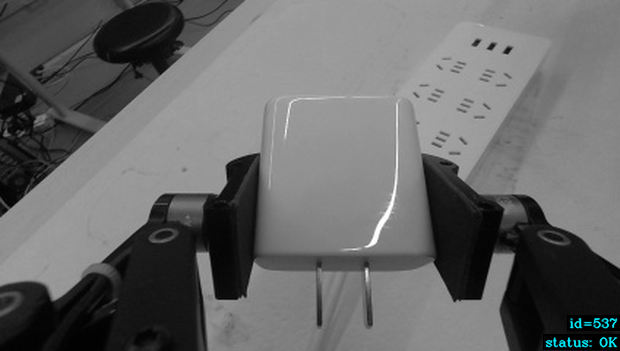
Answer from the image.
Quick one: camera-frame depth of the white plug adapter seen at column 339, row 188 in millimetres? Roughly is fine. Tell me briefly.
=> Around 94 millimeters.
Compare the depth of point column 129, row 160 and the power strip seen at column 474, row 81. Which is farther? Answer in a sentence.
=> Point column 129, row 160 is farther.
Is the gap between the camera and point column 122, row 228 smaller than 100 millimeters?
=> No
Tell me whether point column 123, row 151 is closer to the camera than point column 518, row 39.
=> No
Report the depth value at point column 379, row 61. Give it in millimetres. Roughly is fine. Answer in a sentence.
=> I'd say 353 millimeters.
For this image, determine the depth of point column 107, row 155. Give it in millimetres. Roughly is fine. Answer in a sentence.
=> That's 361 millimeters.
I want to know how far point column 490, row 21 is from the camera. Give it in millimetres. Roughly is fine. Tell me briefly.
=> Somewhere near 360 millimeters.
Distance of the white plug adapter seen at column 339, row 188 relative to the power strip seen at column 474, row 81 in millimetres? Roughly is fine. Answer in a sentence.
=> The distance is about 235 millimeters.
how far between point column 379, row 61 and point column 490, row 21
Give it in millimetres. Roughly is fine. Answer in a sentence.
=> It comes to 139 millimeters.
